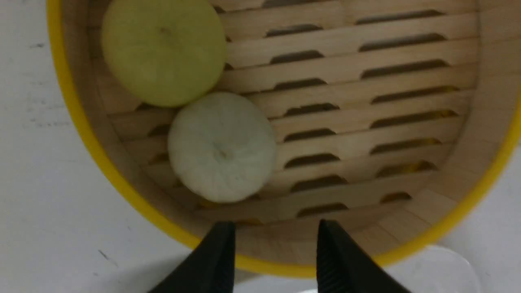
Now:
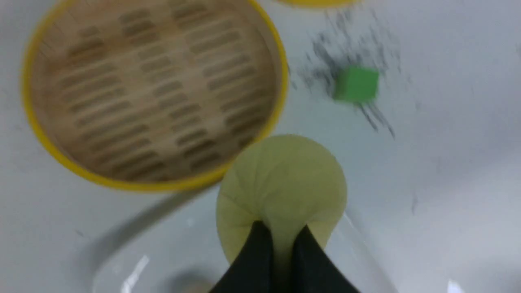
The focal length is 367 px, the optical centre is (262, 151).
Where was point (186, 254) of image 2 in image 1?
out of view
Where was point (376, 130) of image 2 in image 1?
out of view
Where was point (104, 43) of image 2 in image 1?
out of view
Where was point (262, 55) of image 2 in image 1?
[469, 60]
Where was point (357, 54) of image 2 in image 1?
out of view
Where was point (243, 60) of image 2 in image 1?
[435, 59]
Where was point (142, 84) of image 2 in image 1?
[263, 48]
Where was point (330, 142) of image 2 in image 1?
[494, 219]
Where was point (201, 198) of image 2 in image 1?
hidden
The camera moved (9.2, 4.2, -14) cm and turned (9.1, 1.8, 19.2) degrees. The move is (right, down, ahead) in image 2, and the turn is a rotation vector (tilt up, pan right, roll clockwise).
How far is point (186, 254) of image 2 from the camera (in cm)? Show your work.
Same point in image 1: out of view, so can't triangulate
Depth by eye ≈ 34.9 cm
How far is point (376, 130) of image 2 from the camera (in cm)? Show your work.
Same point in image 1: out of view, so can't triangulate
Depth by eye ≈ 40.3 cm
